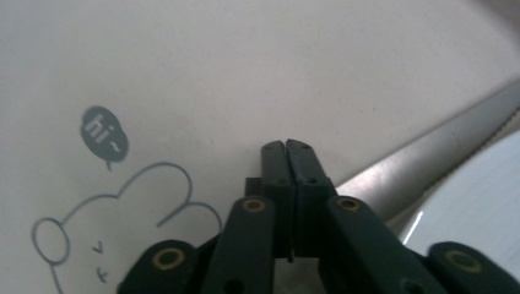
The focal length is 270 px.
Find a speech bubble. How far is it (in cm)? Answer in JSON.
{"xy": [103, 136], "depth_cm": 12.4}
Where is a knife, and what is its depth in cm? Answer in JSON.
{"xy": [390, 185], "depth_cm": 10.8}
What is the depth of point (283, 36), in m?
0.129
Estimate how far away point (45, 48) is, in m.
0.137
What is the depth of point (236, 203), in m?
0.073
